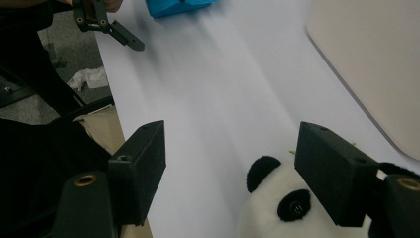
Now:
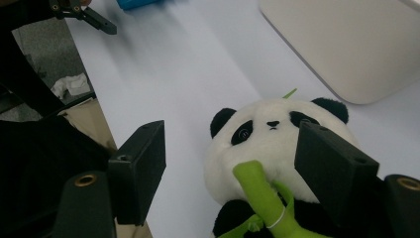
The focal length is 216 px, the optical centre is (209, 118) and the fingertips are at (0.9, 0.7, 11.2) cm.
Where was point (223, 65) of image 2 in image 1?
[259, 93]
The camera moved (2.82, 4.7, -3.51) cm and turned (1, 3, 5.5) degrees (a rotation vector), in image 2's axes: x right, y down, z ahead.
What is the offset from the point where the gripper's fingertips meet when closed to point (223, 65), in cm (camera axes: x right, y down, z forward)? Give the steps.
Match in image 1: (259, 93)
Lens distortion: small
With the camera's turn undone = (259, 93) rotated by (-1, -3, -5.5) degrees = (245, 93)
Shift in y = 93 − 65 = 28 px
Pixels from centre = 93 − 118 = -25 px
Depth = (focal length × move down − pixels from centre × move ahead) ÷ shift = (216 × 4.7 − (-25) × (-3.51)) ÷ 28 = (1015.2 − 87.75) ÷ 28 = 927.45 ÷ 28 = 33.1 cm
Right of the camera = (x − centre x) × depth ÷ focal length = (223 − 209) × 33.1 ÷ 216 = 2.1 cm
Down from the camera = (y − centre y) × depth ÷ focal length = (65 − 118) × 33.1 ÷ 216 = -8.1 cm
From the fingertips = (right, down, depth) − fingertips = (2.1, -8.1, 33.1) − (0.9, 0.7, 11.2) = (1.2, -8.8, 21.9) cm
Between the fingers? no
